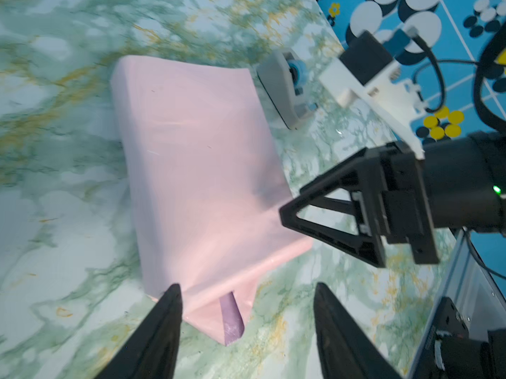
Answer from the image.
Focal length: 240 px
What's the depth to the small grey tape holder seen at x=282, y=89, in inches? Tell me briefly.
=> About 15.0 inches.
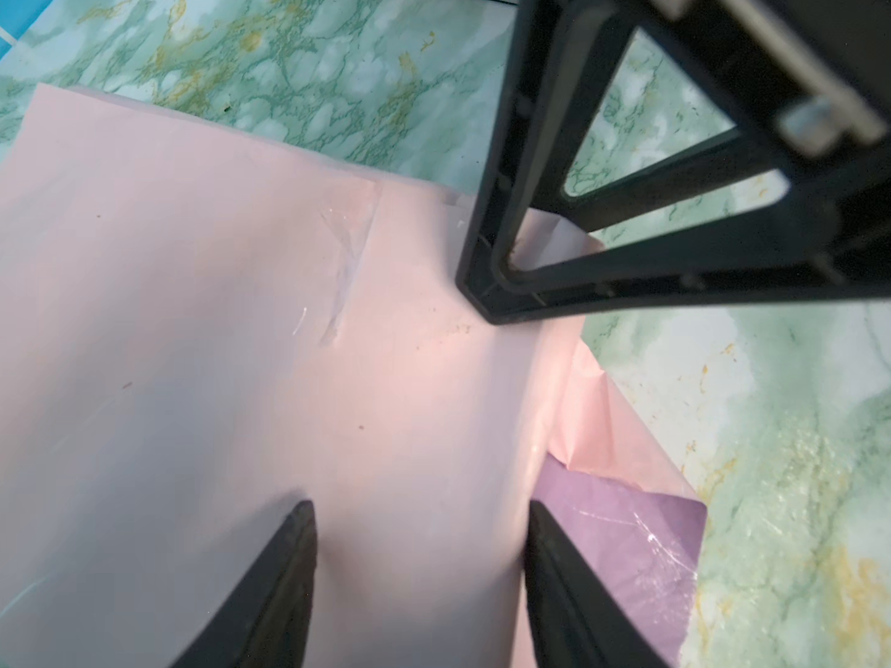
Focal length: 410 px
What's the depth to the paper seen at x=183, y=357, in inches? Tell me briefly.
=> About 4.3 inches.
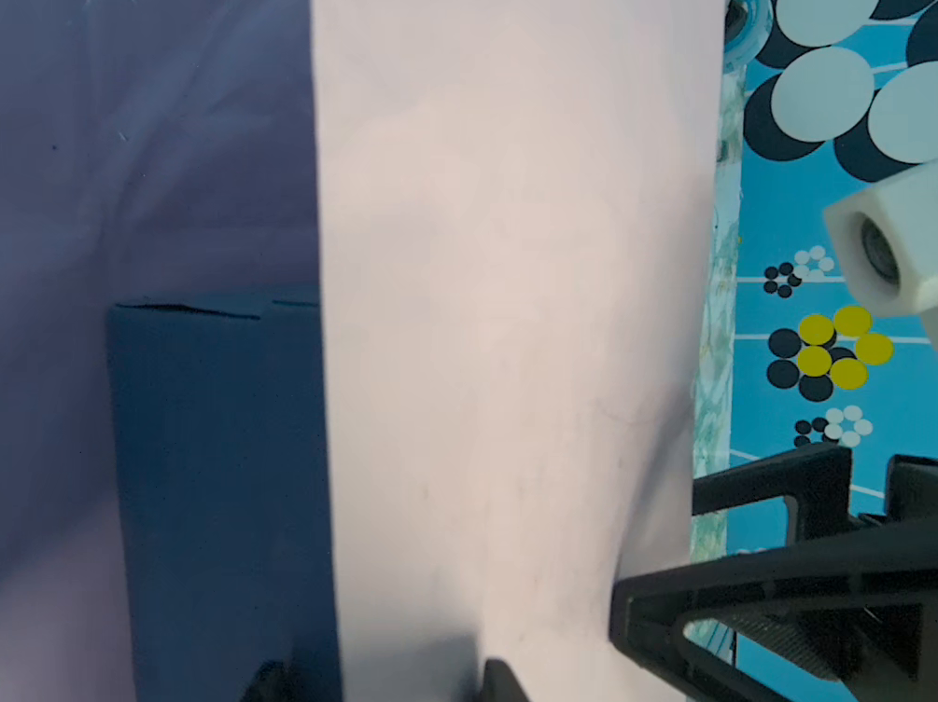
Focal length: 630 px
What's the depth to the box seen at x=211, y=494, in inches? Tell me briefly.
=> About 3.9 inches.
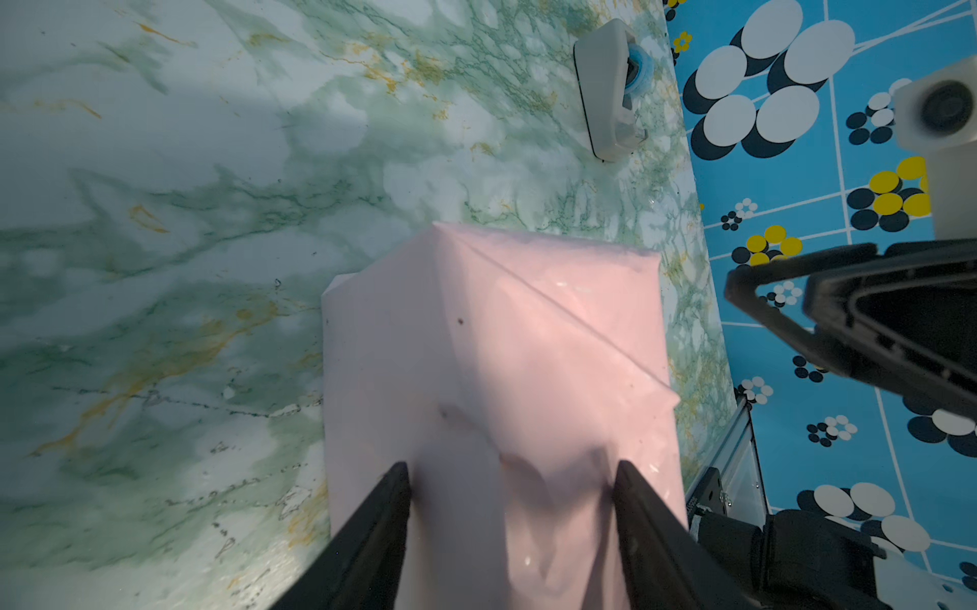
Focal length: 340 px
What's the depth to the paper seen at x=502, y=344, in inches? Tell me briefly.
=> About 3.2 inches.
